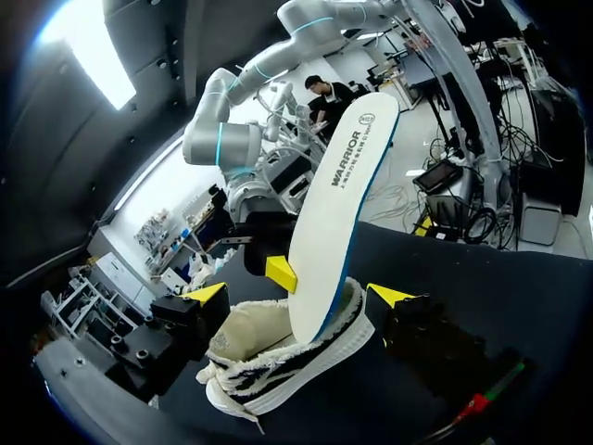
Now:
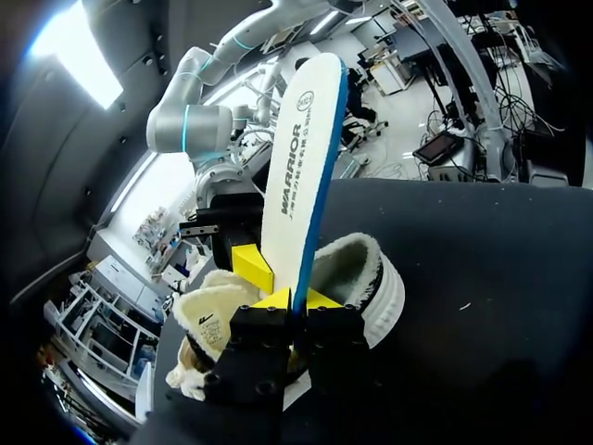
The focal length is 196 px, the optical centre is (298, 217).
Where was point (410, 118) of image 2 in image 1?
[415, 139]
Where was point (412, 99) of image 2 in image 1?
[418, 119]
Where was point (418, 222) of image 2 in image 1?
[394, 271]
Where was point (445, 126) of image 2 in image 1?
[446, 154]
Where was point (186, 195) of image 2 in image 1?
[190, 199]
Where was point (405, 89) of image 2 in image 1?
[412, 109]
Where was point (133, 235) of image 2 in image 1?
[135, 234]
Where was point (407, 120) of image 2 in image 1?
[411, 141]
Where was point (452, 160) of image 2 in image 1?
[449, 190]
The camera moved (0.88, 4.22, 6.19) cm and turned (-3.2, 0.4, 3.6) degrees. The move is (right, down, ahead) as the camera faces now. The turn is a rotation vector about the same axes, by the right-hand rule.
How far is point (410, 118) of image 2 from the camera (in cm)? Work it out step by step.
In image 1: (415, 139)
Lens distortion: too large to triangulate
Depth ~ 195.8 cm
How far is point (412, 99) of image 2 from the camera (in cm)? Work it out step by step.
In image 1: (418, 119)
Lens distortion: too large to triangulate
Depth ~ 226.9 cm
